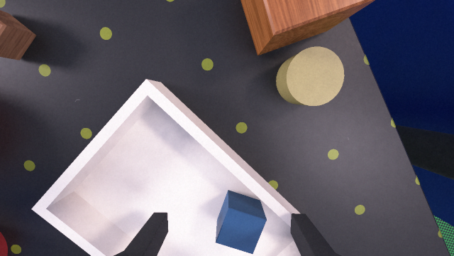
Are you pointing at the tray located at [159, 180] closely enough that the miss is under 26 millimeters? No
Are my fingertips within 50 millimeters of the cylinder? No
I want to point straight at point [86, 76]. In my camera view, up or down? That's a move up.
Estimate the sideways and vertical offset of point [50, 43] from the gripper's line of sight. It needs 122 millimeters to the left and 115 millimeters up.
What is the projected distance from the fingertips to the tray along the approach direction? About 26 millimeters along the axis.
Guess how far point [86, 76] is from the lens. About 145 millimeters from the camera.
